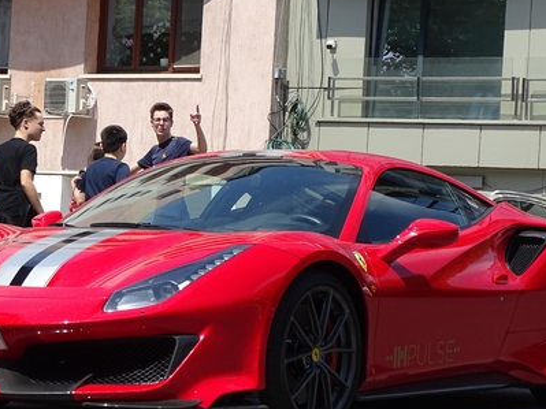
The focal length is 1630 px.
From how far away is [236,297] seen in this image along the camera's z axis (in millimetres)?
6447

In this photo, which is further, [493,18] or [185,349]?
[493,18]

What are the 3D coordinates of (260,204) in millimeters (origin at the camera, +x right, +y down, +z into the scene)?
(-57, 0, 7520)

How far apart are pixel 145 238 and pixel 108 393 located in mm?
907

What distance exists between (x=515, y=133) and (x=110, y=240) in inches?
722

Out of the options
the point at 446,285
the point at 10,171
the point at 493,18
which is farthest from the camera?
the point at 493,18

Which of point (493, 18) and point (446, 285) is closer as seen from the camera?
point (446, 285)

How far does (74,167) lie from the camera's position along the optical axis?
94.4 feet

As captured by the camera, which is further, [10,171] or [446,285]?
[10,171]

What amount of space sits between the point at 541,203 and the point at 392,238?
104 inches

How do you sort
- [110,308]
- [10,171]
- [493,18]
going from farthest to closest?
[493,18]
[10,171]
[110,308]

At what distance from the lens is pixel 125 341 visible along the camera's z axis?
6327 mm

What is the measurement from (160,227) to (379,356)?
3.76ft

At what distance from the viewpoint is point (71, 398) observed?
6309 mm

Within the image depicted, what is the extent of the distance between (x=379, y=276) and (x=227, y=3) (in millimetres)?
20226

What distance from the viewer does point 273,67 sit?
26785 mm

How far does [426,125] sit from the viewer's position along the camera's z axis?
25.5m

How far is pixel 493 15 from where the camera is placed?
2542 cm

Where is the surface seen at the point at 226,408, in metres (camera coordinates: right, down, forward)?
(-0.18, 0.80, 6.41)

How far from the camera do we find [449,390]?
25.0 ft

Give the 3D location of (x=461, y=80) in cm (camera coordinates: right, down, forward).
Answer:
(292, -192, 2523)

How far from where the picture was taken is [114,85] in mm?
28203

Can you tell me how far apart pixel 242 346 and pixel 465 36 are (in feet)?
64.7
